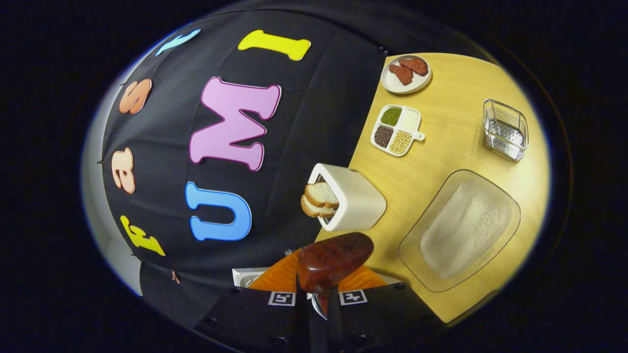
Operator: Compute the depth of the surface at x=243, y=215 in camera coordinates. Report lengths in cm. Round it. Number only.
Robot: 59
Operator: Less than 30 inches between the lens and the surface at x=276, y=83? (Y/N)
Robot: Y
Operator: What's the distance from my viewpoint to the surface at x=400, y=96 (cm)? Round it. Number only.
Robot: 36
